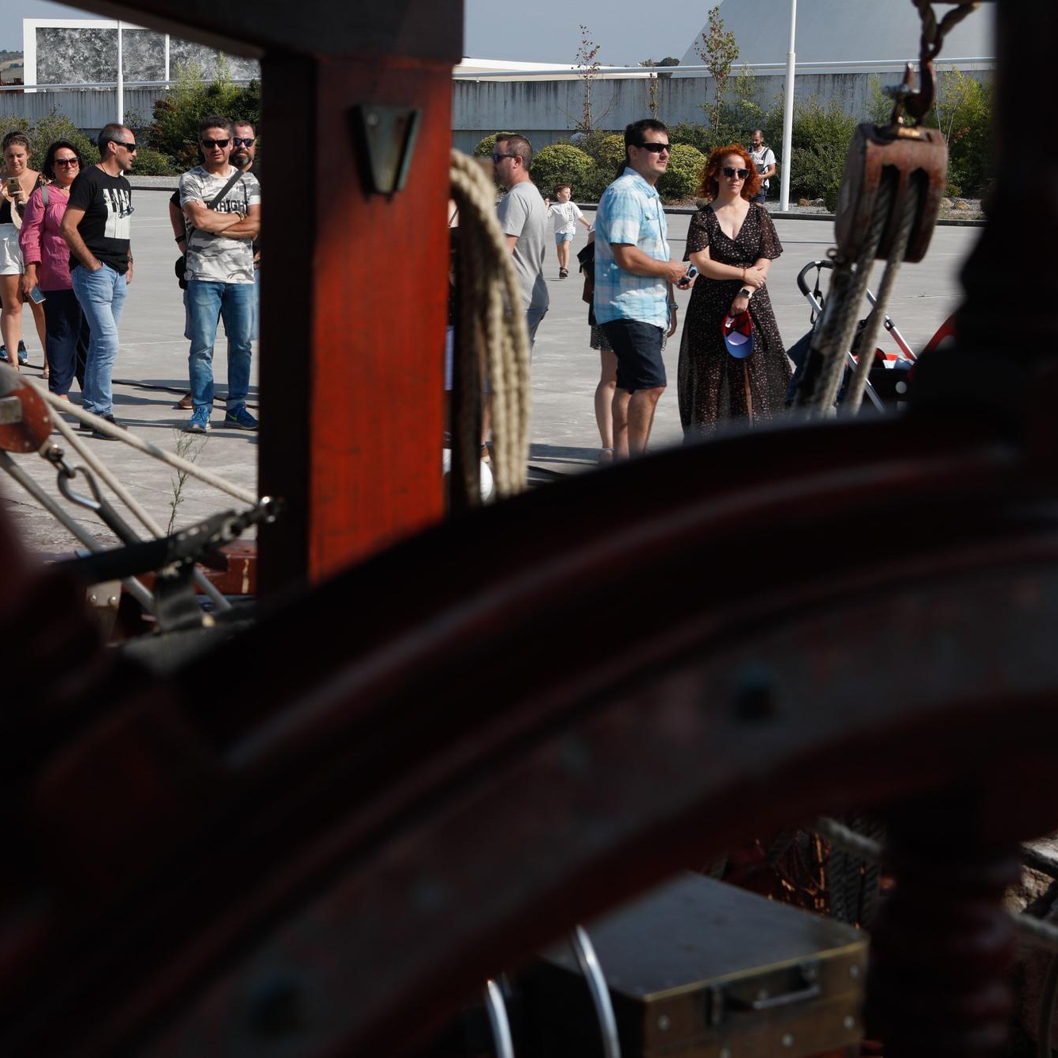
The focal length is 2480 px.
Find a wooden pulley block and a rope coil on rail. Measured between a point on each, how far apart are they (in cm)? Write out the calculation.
Wooden pulley block: at (906, 178), depth ≈ 426.5 cm
Rope coil on rail: at (490, 323), depth ≈ 433.8 cm
Difference in the image plane ≈ 75.2 cm
Depth difference = 433.8 − 426.5 = 7.3 cm
Total distance = √(difference in the image plane² + depth difference²) = √(75.2² + 7.3²) = 75.6 cm
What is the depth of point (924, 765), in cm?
283.1
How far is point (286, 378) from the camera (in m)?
4.735
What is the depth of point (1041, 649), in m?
2.817
